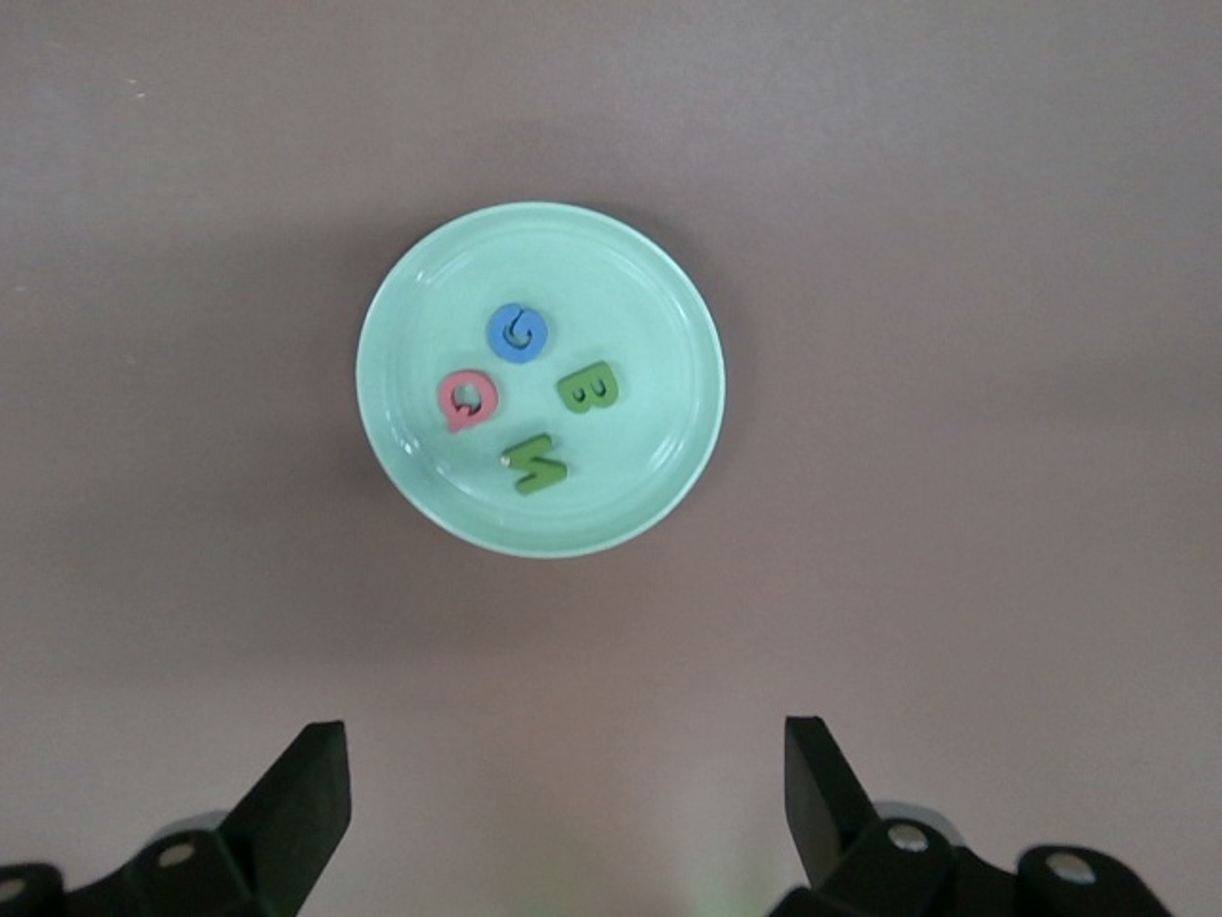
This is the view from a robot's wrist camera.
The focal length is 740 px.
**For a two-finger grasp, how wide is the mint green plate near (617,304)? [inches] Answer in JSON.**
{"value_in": 7.8}

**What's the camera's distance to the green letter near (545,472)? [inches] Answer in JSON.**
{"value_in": 17.1}

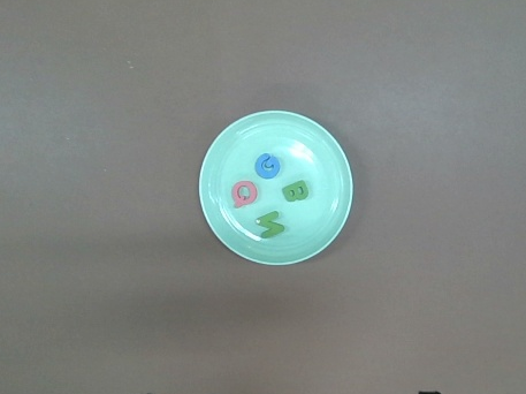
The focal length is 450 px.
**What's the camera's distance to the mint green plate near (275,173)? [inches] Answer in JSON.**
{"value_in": 23.3}

